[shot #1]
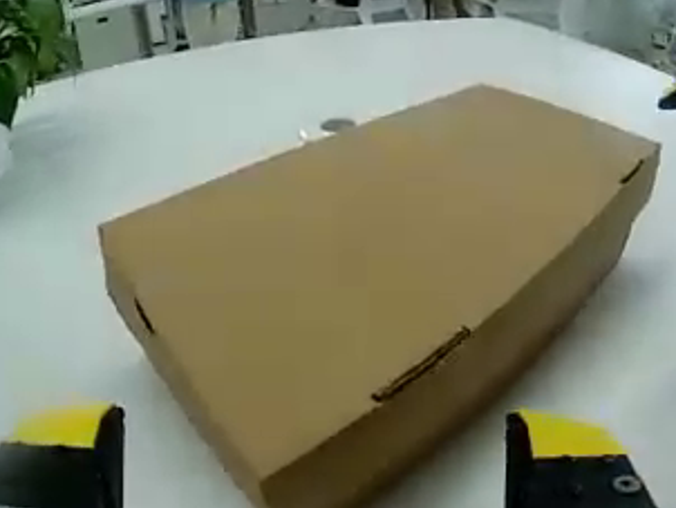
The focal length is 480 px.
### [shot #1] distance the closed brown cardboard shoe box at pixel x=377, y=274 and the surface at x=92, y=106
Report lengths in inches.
I get 27.2 inches.

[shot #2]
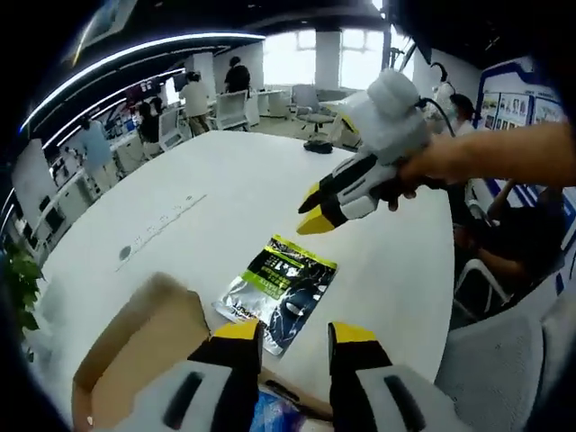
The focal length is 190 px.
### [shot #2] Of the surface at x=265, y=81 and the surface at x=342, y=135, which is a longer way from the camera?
The farther one is the surface at x=265, y=81.

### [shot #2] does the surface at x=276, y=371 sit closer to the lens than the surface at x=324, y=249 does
yes

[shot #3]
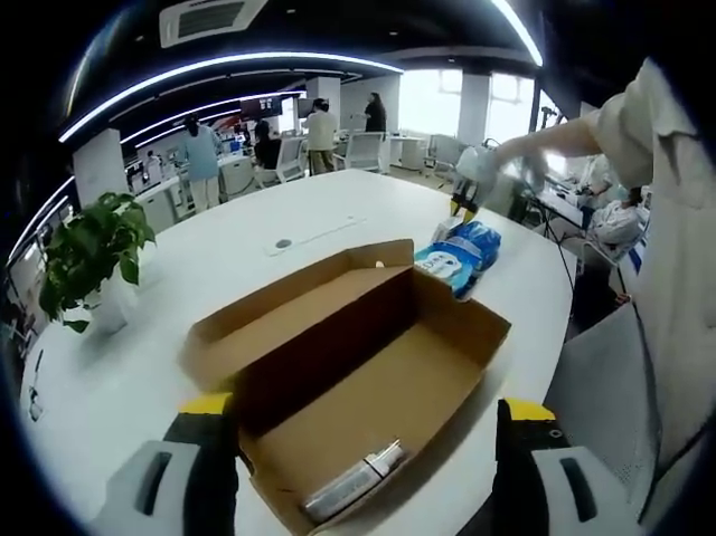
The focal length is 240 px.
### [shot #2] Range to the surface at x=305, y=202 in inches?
Roughly 9.4 inches.

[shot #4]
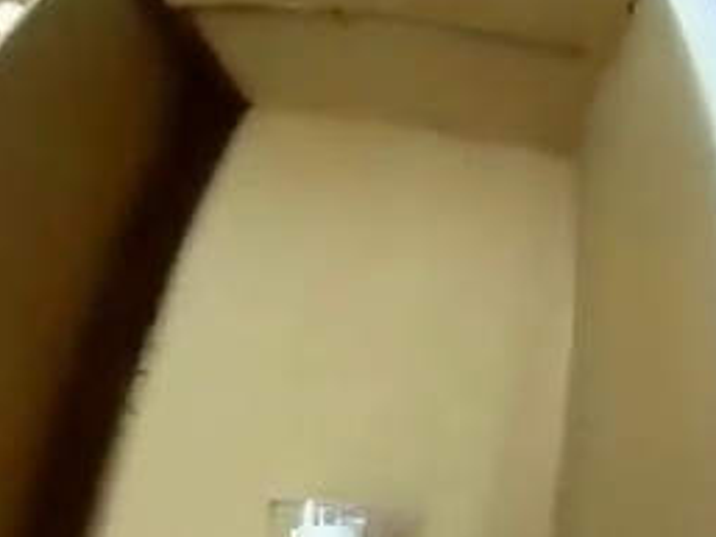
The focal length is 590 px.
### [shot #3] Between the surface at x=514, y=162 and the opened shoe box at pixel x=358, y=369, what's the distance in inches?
~19.7 inches

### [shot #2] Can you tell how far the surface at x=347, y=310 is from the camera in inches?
Looks like 9.3 inches.

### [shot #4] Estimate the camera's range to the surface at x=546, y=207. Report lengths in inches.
Approximately 7.7 inches.

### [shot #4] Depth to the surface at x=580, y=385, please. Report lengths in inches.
It's roughly 5.9 inches from the lens.

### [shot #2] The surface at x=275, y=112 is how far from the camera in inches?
I'd estimate 150.4 inches.

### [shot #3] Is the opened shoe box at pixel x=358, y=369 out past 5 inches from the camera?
yes

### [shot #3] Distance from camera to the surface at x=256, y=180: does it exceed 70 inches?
yes

